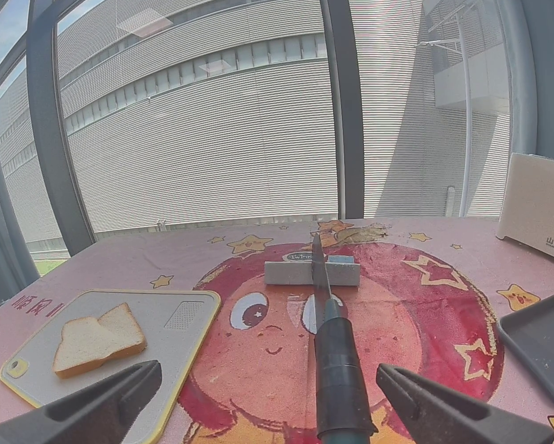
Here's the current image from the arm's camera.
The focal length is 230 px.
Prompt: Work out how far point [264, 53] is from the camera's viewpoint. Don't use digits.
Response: Seventy-six centimetres.

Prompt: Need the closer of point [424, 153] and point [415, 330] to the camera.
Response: Point [415, 330].

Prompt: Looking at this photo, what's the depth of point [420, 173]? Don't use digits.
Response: Seventy-five centimetres.

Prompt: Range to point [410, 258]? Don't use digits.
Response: Thirty-one centimetres.

